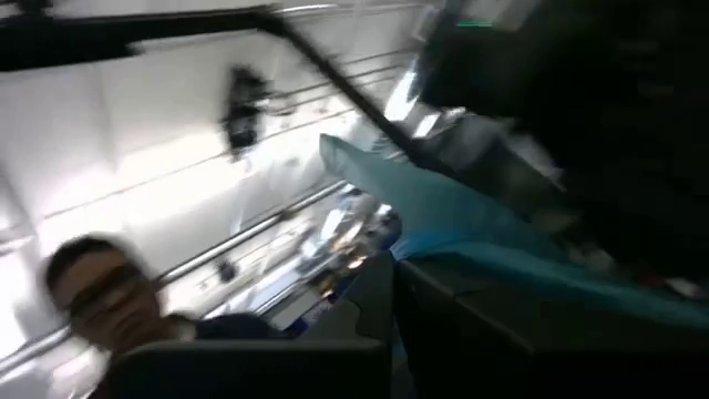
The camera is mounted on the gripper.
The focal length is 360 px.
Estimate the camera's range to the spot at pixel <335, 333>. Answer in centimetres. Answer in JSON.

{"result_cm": 6.1}

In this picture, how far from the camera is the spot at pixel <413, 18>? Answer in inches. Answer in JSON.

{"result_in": 155.0}

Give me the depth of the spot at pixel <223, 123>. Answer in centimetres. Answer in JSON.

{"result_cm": 312.7}

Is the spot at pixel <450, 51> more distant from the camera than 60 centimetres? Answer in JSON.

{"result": false}

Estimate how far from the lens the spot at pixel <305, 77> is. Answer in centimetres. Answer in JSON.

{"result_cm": 344.3}

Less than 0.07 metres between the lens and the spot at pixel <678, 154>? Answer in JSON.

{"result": false}

